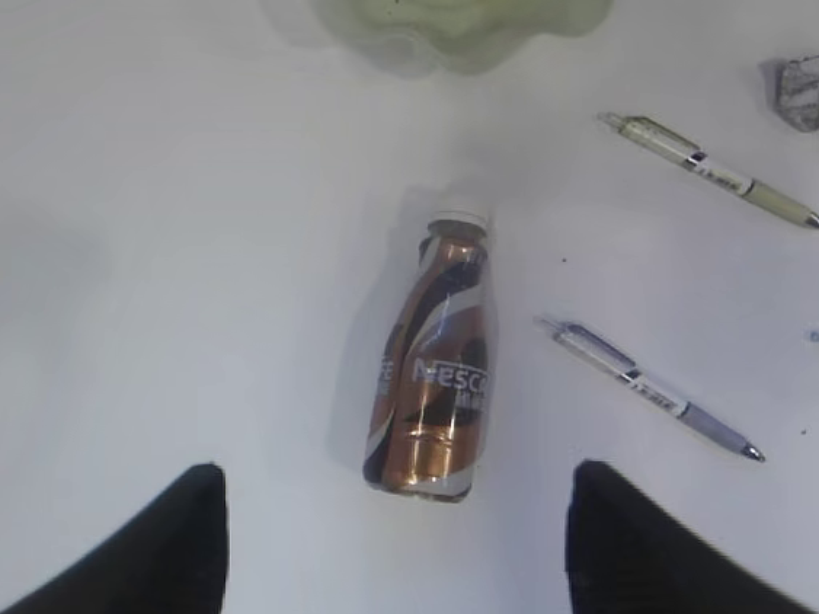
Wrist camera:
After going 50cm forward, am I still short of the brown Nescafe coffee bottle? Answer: No
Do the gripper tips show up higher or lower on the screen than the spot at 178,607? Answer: Higher
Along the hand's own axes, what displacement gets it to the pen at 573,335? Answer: 10.4cm right, 8.1cm down and 28.2cm forward
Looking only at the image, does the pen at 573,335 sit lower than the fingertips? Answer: No
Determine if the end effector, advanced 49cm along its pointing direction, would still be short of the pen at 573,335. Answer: No
